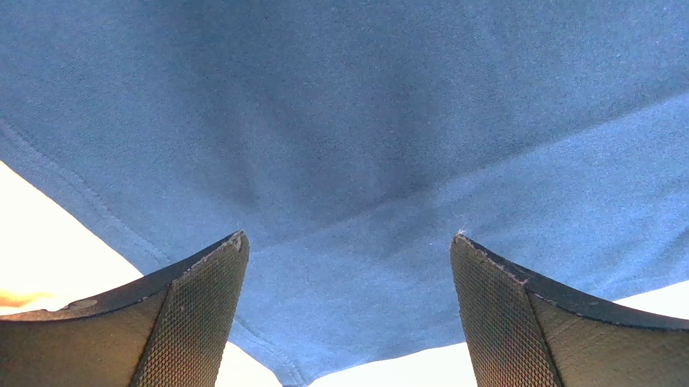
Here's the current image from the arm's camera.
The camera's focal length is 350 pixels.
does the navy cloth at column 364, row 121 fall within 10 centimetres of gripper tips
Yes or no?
Yes

